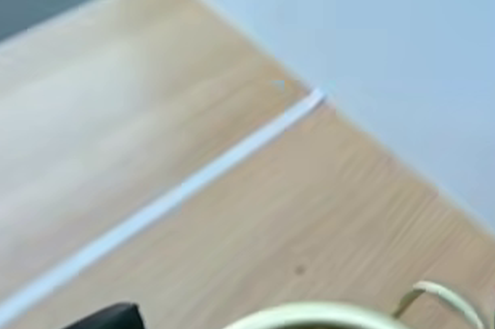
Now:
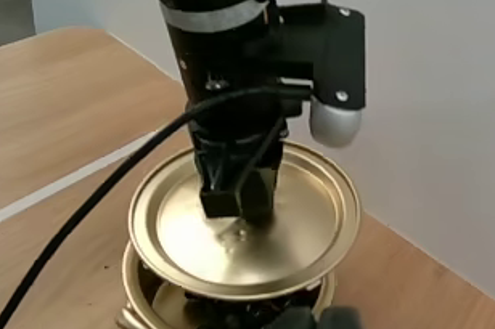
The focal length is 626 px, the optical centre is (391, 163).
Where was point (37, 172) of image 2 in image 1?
[71, 228]
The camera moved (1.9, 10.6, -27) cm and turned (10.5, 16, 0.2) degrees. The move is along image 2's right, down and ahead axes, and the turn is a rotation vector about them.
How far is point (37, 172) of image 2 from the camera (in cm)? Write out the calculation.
Same point in image 1: (71, 228)
Lens distortion: small
Without the rotation = (71, 228) rotated by (-10.5, -16, -0.2) degrees = (-216, 379)
Shift in x = -216 - 37 = -253 px
Pixels from centre = -216 - 391 = -607 px
Depth = (focal length * move right - pixels from centre * move ahead) / shift = (626 * 1.9 - (-607) * (-27)) / (-253) = (1189.4 - 16389) / (-253) = -15199.6 / (-253) = 60.1 cm
